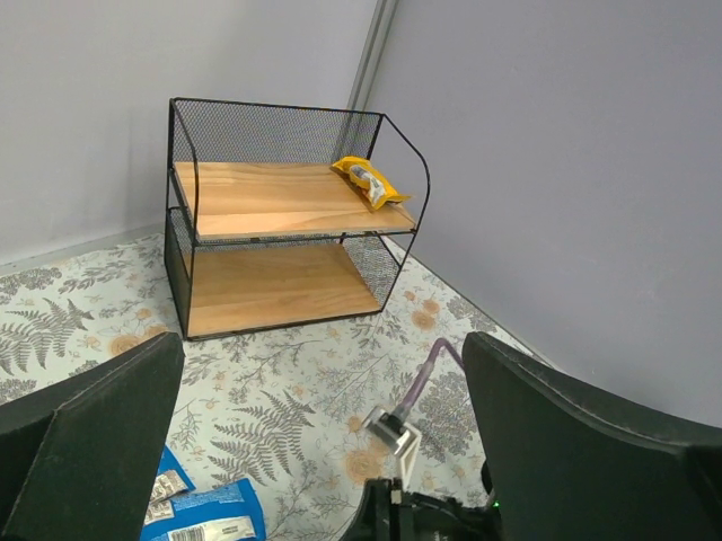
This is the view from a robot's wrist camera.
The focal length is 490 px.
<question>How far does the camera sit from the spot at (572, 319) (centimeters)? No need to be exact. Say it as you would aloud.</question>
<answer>Eighty-one centimetres</answer>
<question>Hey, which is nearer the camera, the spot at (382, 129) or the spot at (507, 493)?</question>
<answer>The spot at (507, 493)</answer>
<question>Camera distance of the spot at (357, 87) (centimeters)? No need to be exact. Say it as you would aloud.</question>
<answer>Ninety-two centimetres</answer>
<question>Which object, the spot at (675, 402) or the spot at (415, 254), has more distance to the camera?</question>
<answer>The spot at (415, 254)</answer>
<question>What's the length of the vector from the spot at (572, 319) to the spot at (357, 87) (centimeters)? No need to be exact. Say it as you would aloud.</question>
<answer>Fifty-six centimetres</answer>
